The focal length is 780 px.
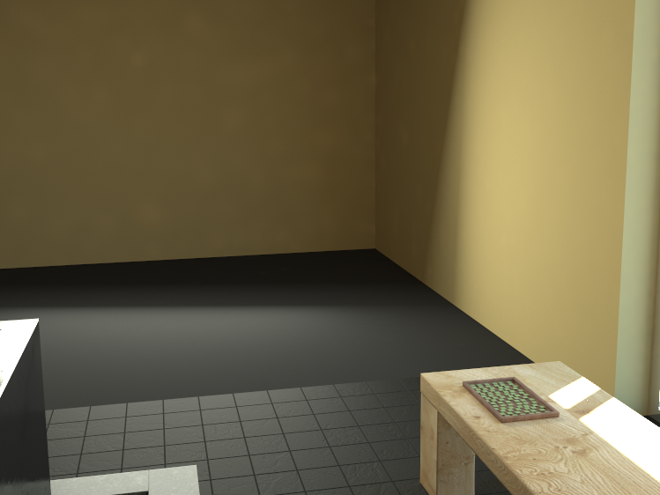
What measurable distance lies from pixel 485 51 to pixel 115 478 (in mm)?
2923

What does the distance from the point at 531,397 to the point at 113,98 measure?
451 centimetres

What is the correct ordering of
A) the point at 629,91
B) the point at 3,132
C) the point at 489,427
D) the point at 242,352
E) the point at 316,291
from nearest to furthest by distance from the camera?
the point at 489,427
the point at 629,91
the point at 242,352
the point at 316,291
the point at 3,132

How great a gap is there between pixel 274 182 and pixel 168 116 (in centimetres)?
100

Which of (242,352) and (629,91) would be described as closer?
(629,91)

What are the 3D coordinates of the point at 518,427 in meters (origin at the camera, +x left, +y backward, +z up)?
(-0.53, -2.25, -0.51)

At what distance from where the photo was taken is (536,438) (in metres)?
2.18

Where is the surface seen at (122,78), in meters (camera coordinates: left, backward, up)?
(1.60, -5.96, 1.30)

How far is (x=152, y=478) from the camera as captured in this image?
103 inches

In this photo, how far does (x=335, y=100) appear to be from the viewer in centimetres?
635

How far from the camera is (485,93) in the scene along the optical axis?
430cm

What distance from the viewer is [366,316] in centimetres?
471

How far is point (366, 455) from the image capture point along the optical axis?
295cm

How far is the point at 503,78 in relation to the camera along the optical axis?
4.06 meters

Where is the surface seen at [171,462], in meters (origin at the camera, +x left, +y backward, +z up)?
(0.58, -2.91, -0.79)

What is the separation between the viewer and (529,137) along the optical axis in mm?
3825

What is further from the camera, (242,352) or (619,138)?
(242,352)

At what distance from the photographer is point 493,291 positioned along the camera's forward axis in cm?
435

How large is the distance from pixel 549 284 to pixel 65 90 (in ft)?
13.1

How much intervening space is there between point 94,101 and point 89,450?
3610 mm

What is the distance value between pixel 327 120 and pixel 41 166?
227 cm

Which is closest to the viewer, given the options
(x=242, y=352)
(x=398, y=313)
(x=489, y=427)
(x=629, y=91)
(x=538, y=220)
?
(x=489, y=427)
